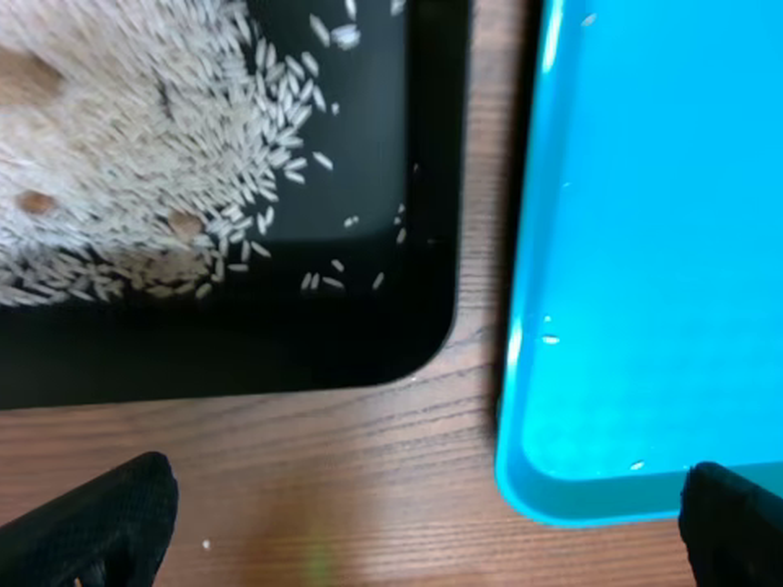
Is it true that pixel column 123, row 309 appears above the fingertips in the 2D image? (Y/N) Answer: Y
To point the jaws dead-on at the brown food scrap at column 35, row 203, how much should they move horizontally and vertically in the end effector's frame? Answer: 11.3 cm to the left / 3.0 cm up
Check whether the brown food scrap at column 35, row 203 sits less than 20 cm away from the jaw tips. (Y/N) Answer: Y
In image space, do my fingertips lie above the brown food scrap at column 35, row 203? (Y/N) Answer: N
